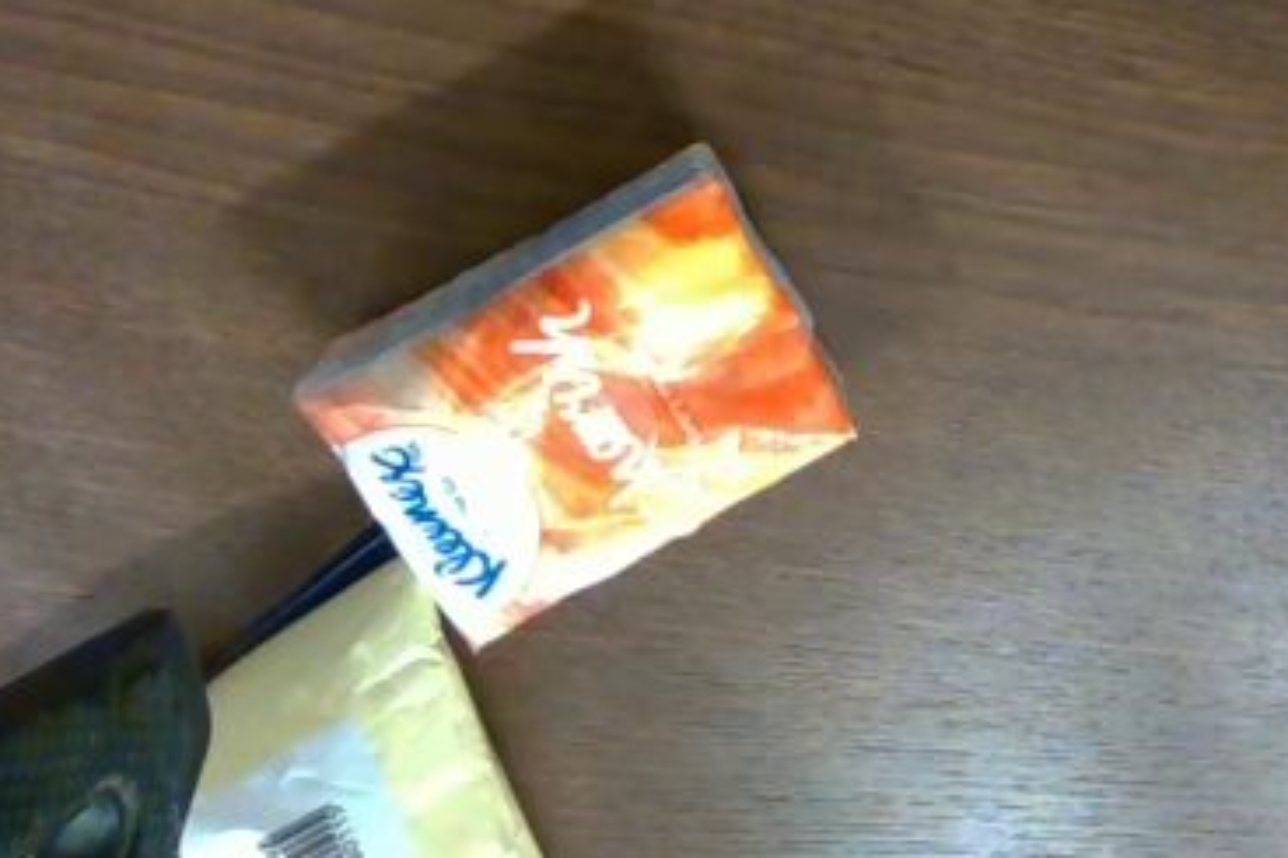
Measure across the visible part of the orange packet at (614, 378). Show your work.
Actual span ≈ 7.2 cm
Endpoints: (375, 514), (786, 281)
Span in pixels = √((786 - 375)² + (514 - 281)²) = 472 px
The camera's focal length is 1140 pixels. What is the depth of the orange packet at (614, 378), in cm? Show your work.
Depth = focal length · actual span / span in pixels = 1140 · 7.2 / 472 = 17.4 cm
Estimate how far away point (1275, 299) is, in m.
0.216
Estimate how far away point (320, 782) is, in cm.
18.4
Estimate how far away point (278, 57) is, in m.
0.187
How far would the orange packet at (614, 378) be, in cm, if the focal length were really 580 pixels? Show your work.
Depth = focal length · actual span / span in pixels = 580 · 7.2 / 472 = 8.8 cm
